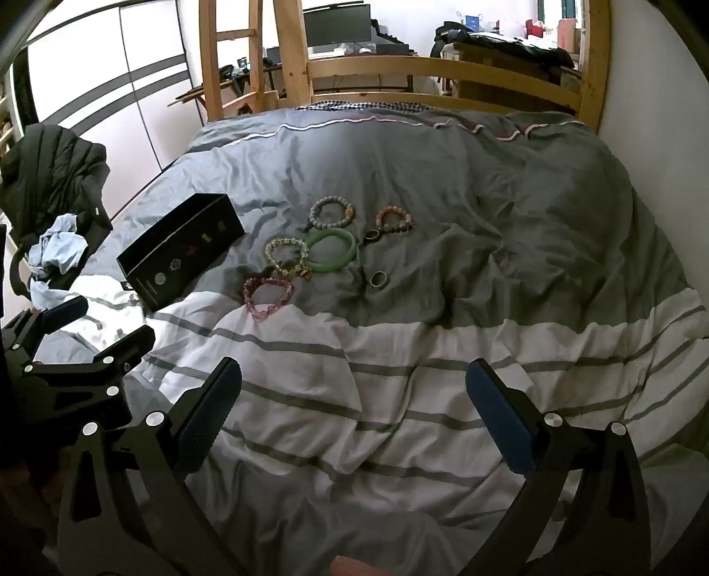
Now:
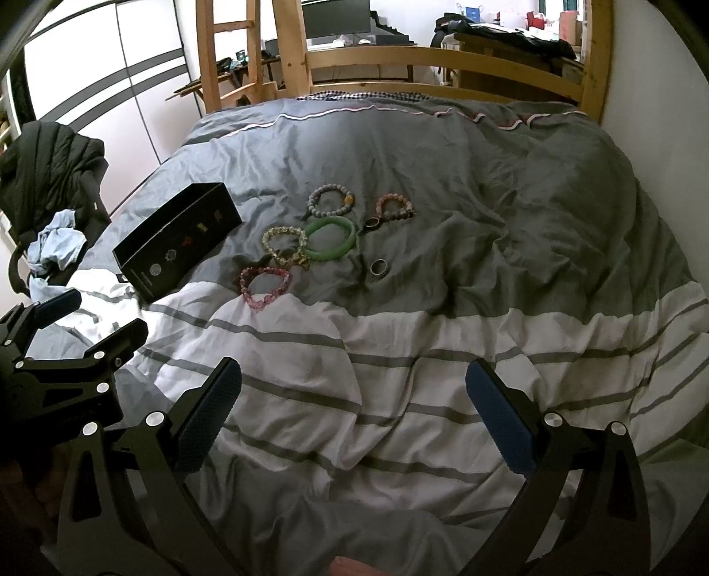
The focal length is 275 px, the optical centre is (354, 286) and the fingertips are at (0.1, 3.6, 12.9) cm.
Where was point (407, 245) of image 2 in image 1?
[407, 258]
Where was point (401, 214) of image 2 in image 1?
[400, 227]
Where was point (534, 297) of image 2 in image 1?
[529, 307]
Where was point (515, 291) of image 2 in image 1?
[510, 302]
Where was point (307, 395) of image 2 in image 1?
[309, 402]
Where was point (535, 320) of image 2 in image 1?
[529, 330]
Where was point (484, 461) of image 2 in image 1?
[480, 465]
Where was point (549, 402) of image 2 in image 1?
[542, 409]
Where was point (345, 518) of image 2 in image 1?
[346, 519]
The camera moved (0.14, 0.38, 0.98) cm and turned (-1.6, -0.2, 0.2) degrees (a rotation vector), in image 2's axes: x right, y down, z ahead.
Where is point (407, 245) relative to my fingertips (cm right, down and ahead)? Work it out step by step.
Match in image 1: (407, 258)
Lens distortion: small
With the camera's turn undone = (407, 258) rotated by (1.6, 0.2, -0.2) degrees = (408, 250)
Parallax in y = 250 - 245 = 5 px, too small to triangulate
Estimated depth ≈ 30.5 cm
Right of the camera ≈ 6.1 cm
Down from the camera ≈ -4.7 cm
Offset = (right, down, depth) - fingertips = (6.1, -4.7, 30.5) - (0.1, 3.6, 12.9) = (6.0, -8.3, 17.6) cm
Between the fingers? no
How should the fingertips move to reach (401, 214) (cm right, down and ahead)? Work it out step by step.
Match in image 1: (400, 227)
Lens distortion: small
With the camera's turn undone = (400, 227) rotated by (1.6, 0.2, -0.2) degrees = (401, 219)
Parallax in y = 219 - 214 = 5 px, too small to triangulate
Estimated depth ≈ 33.2 cm
Right of the camera ≈ 5.9 cm
Down from the camera ≈ -9.0 cm
Offset = (right, down, depth) - fingertips = (5.9, -9.0, 33.2) - (0.1, 3.6, 12.9) = (5.8, -12.6, 20.3) cm
Between the fingers? no
